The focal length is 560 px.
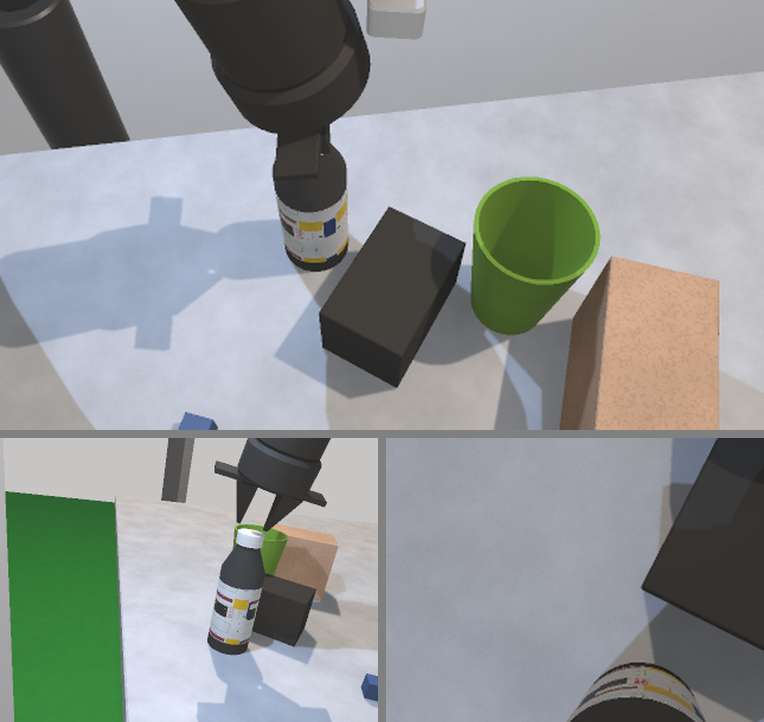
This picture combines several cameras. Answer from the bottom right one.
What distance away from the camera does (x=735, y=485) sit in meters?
0.18

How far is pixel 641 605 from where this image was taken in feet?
0.80

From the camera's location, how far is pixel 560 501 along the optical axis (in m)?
0.25

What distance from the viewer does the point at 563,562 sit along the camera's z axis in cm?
24.7

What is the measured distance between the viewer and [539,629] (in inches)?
9.76

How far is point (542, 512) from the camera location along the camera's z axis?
0.25 meters

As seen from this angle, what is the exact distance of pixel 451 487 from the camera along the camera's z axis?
0.838ft

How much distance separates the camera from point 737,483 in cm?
17.7
